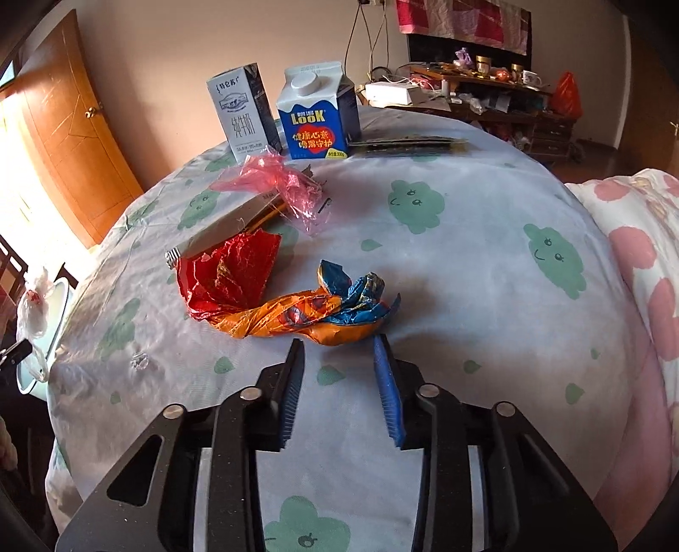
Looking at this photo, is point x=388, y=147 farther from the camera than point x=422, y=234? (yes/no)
Yes
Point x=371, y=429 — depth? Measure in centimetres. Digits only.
10.4
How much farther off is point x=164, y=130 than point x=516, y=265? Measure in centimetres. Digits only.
111.2
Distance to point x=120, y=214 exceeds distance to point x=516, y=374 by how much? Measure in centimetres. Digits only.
138.2
